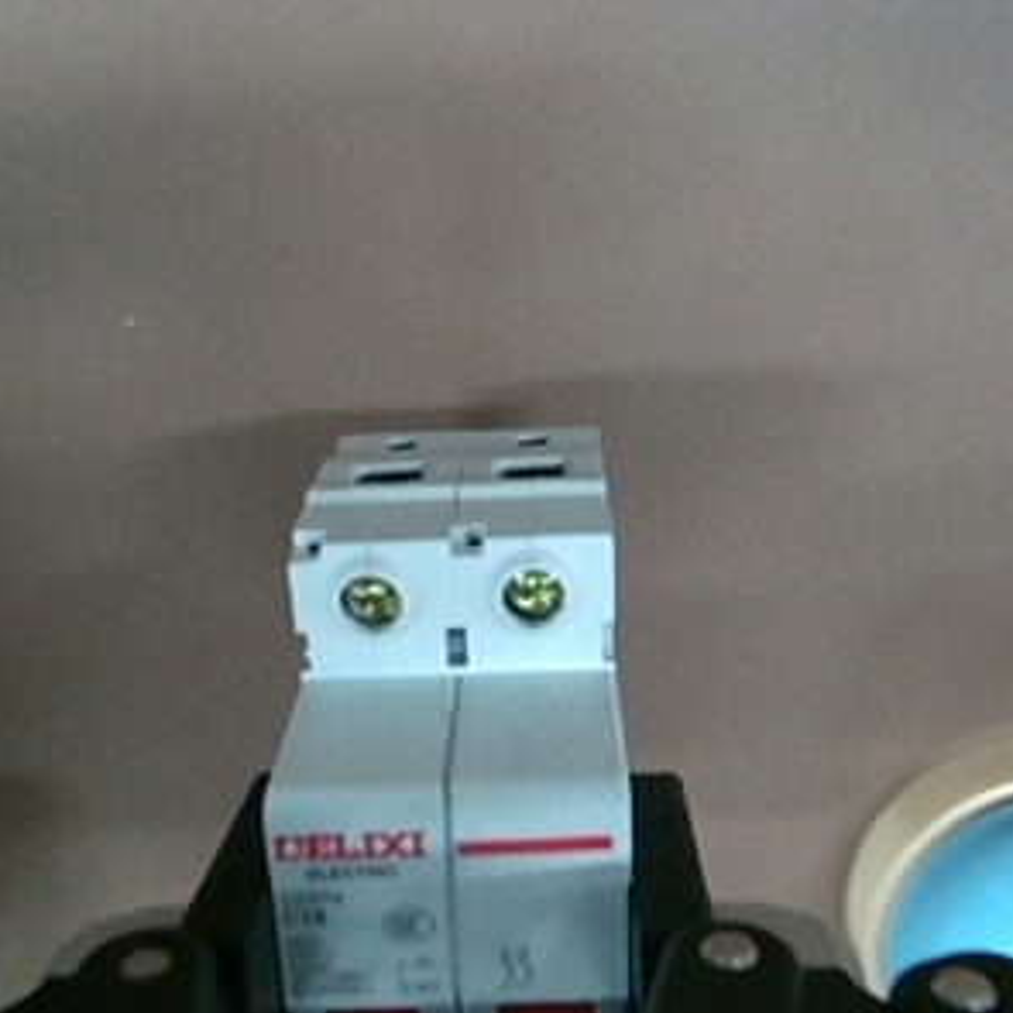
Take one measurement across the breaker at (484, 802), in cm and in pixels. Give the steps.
True size: about 3.6 cm
Endpoints: (265, 806), (629, 800)
Size in pixels = sqrt((629 - 265)^2 + (806 - 800)^2) = 364 px
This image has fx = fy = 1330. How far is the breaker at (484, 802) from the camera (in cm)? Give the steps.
Depth = focal length * true size / size in pixels = 1330 * 3.6 / 364 = 13.2 cm
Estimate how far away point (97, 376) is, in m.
0.210
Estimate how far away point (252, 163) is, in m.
0.202
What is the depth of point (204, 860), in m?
0.232
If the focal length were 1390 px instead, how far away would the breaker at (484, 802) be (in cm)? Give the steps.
Depth = focal length * true size / size in pixels = 1390 * 3.6 / 364 = 13.7 cm
